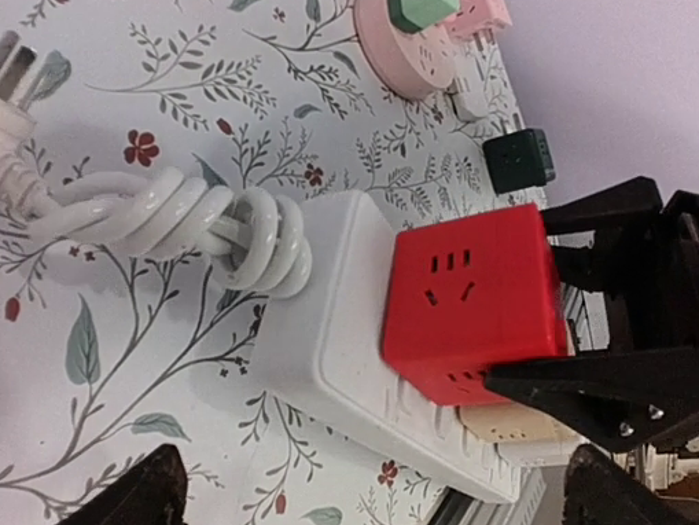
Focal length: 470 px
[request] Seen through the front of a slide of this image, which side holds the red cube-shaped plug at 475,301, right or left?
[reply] Right.
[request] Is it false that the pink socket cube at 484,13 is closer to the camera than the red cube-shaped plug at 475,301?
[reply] Yes.
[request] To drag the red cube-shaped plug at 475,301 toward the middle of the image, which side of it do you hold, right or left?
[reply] Left.
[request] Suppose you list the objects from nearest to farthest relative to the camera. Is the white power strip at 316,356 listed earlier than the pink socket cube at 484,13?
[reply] Yes.
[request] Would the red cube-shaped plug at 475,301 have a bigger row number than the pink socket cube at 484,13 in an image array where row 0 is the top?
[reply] Yes.
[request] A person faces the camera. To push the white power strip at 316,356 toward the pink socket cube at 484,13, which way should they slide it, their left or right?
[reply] Left.
